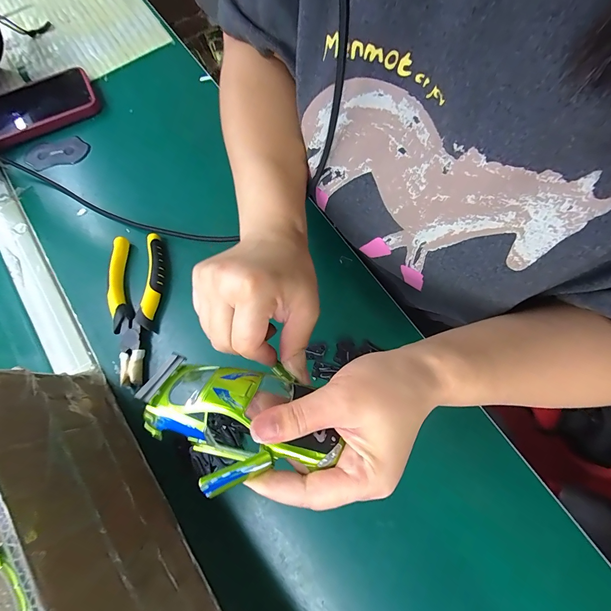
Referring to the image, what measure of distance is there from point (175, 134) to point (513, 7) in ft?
1.38

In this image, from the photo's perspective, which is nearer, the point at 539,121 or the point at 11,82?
the point at 539,121

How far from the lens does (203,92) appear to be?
0.46 meters

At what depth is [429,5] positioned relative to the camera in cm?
17.1

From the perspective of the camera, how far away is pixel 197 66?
17.94 inches

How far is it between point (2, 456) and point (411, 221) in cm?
29.7

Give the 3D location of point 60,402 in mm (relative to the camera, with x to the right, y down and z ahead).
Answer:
(-201, 79, 266)

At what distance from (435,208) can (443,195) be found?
0.01 m

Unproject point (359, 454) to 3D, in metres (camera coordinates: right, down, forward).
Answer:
(0.029, 0.082, 0.178)

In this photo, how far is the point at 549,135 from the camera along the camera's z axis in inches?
6.24

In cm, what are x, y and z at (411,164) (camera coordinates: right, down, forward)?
(7.3, -9.6, 22.2)

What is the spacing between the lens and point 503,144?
17.4 cm

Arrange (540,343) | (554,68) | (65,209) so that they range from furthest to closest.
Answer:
(65,209) → (540,343) → (554,68)

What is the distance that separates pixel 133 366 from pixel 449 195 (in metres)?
0.32

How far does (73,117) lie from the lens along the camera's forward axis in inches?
16.96

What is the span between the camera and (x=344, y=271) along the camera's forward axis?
0.37 meters

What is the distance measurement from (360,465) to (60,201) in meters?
0.47

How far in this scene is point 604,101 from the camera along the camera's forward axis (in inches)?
5.51

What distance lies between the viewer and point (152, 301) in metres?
0.35

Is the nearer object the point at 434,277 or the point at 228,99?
the point at 434,277

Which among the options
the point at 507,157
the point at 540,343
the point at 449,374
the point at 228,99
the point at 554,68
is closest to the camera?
the point at 554,68

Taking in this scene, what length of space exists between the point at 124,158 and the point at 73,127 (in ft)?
0.28

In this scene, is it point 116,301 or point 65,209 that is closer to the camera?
point 116,301
